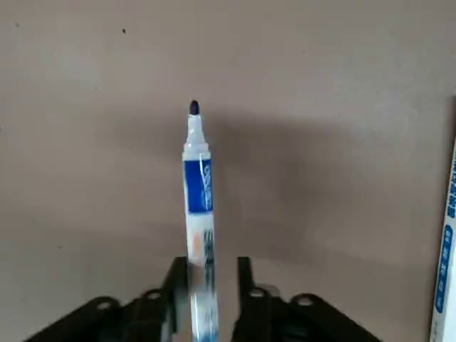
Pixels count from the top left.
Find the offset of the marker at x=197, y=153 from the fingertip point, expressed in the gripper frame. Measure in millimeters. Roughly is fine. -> Left 7 mm, up 66 mm, back 11 mm.
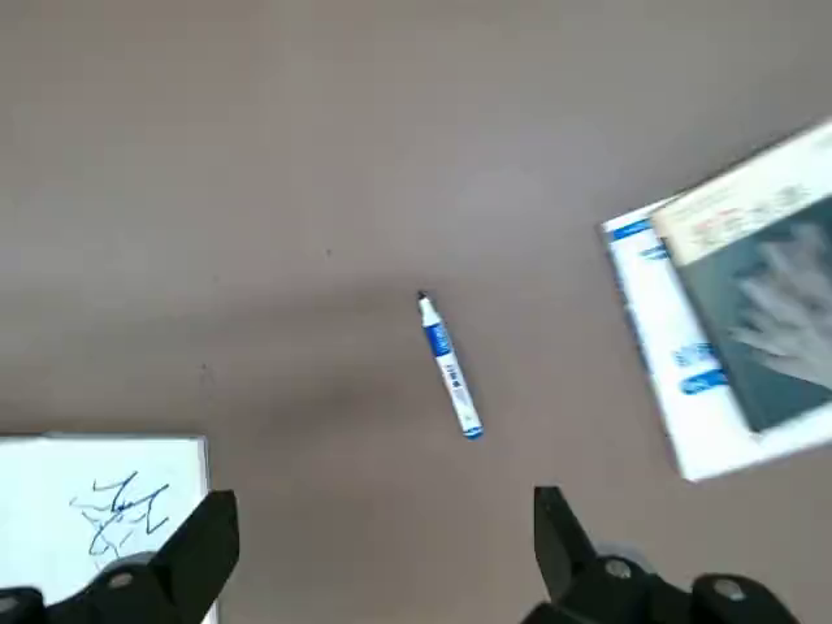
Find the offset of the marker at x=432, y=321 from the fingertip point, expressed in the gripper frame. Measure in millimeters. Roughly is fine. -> Right 20 mm, up 17 mm, forward 274 mm.
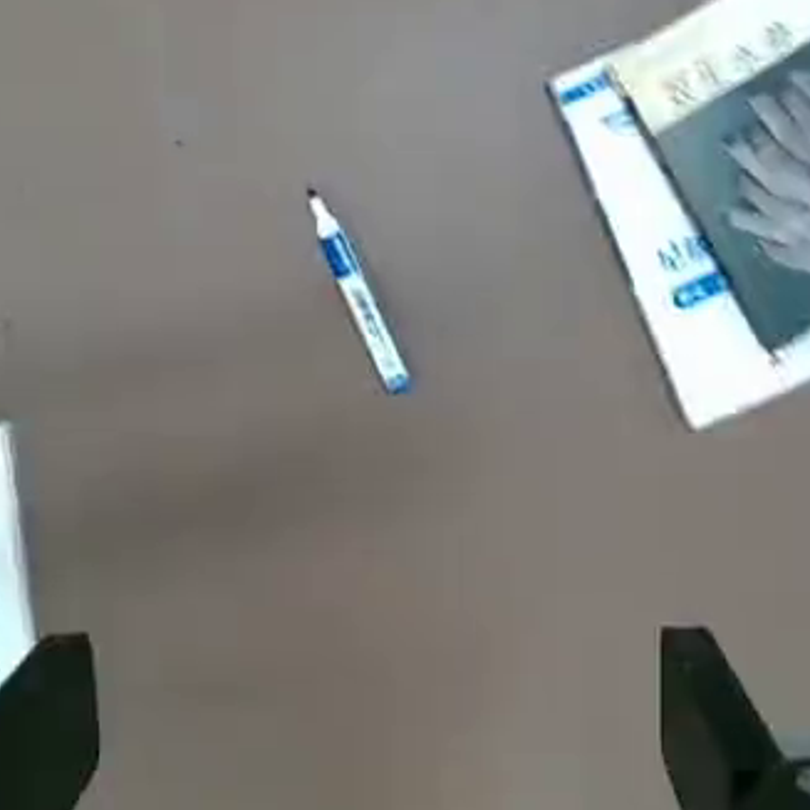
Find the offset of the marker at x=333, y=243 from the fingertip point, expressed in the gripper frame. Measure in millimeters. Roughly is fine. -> Left 58 mm, up 38 mm, forward 440 mm.
